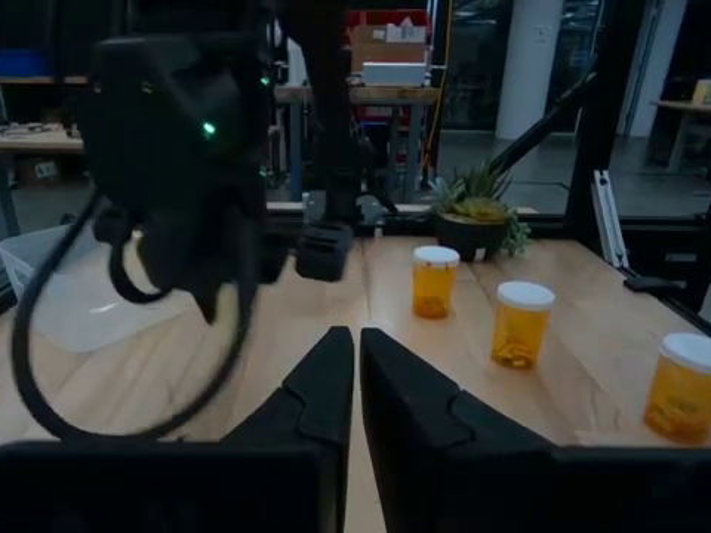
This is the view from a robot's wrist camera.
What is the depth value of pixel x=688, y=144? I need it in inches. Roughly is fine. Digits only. 197
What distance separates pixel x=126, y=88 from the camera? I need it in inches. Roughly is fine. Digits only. 8
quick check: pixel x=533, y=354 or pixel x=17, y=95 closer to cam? pixel x=533, y=354
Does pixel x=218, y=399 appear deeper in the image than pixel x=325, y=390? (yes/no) yes
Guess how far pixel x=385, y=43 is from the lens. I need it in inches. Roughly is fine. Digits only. 120
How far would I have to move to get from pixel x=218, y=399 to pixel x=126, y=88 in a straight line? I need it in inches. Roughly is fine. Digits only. 10
